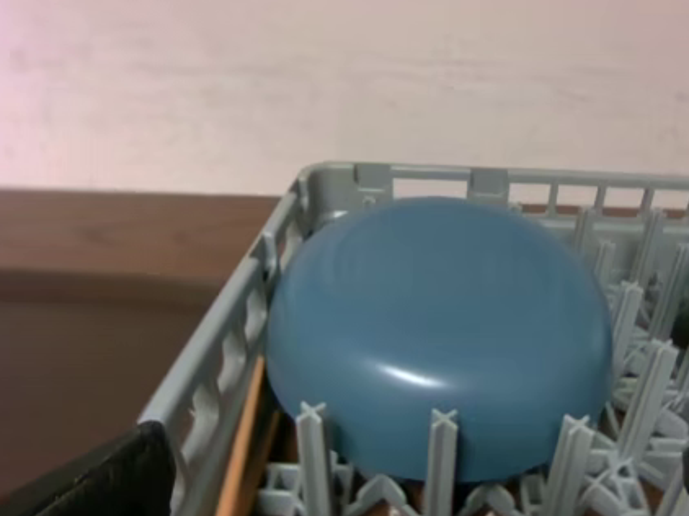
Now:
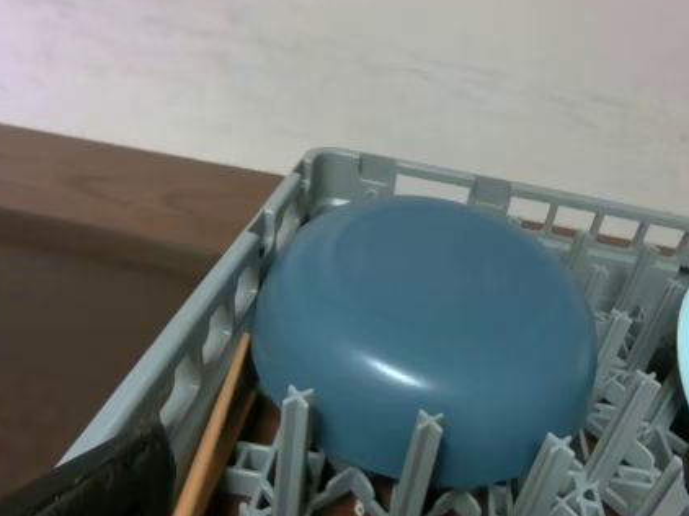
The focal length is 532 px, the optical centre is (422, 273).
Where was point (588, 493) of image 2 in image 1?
[623, 470]
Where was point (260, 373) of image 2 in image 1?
[277, 394]
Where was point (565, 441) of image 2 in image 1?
[583, 422]
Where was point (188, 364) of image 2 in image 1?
[205, 395]
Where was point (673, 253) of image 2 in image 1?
[684, 215]
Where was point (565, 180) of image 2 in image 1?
[565, 158]
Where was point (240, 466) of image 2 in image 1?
[272, 487]
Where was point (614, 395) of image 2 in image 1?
[638, 368]
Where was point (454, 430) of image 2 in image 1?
[470, 425]
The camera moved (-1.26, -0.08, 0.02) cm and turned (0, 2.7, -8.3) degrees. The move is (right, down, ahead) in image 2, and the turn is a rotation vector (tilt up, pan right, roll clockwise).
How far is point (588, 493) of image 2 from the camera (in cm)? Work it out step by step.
In image 1: (623, 470)
Lens distortion: small
Without the rotation = (623, 470) rotated by (0, -2.7, 8.3) degrees = (565, 492)
Parallax in x = 565 − 588 = -23 px
Pixels from centre = 565 − 422 = 143 px
Depth = (focal length × move right − pixels from centre × move ahead) / parallax = (532 × (-1.26) − 143 × 0.02) / (-23) = (-670.32 − 2.86) / (-23) = -673.18 / (-23) = 29.3 cm
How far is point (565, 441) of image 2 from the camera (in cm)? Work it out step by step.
In image 1: (583, 422)
Lens distortion: small
Without the rotation = (583, 422) rotated by (0, -2.7, 8.3) degrees = (533, 440)
Parallax in x = 533 − 565 = -32 px
Pixels from centre = 533 − 422 = 111 px
Depth = (focal length × move right − pixels from centre × move ahead) / parallax = (532 × (-1.26) − 111 × 0.02) / (-32) = (-670.32 − 2.22) / (-32) = -672.54 / (-32) = 21.0 cm
